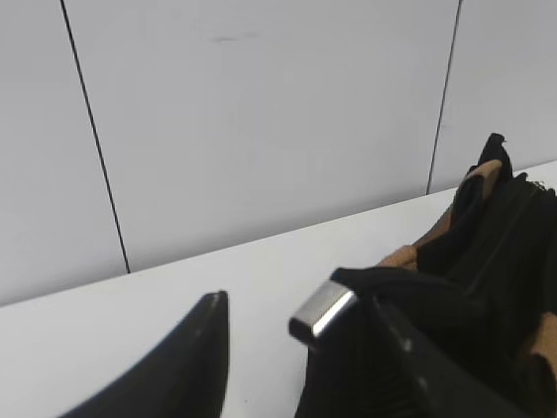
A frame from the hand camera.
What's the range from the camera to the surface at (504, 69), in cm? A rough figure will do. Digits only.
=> 56
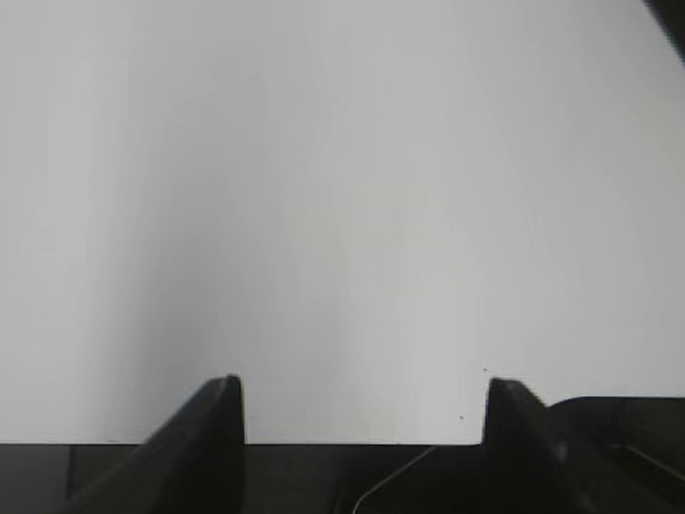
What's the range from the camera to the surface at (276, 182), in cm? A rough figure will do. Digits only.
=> 35
